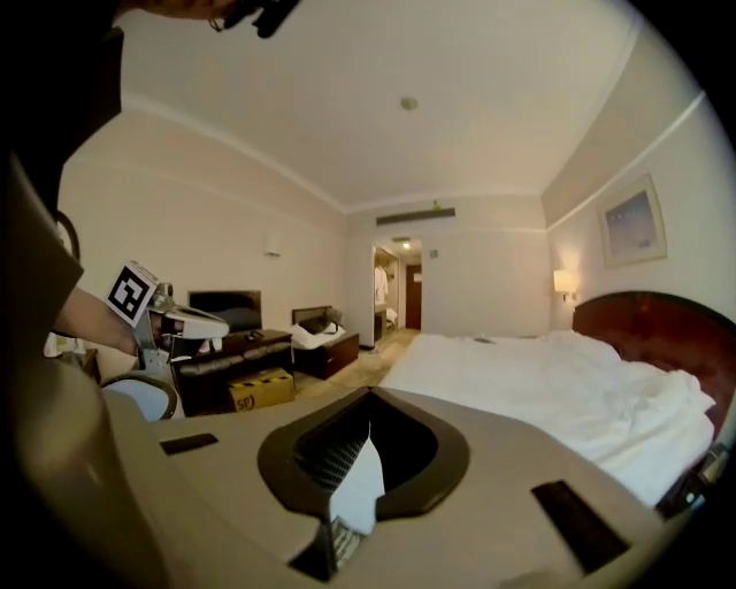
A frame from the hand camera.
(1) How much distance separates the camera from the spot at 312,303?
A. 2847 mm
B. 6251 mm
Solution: A.
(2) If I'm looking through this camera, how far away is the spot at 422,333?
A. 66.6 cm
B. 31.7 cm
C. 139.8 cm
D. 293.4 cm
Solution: D.
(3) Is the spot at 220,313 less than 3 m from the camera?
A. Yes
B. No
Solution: A.
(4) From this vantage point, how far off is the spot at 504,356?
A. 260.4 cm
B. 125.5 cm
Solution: B.
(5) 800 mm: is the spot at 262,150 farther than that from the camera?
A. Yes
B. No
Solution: A.
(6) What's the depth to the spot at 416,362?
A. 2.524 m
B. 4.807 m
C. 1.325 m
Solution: C.
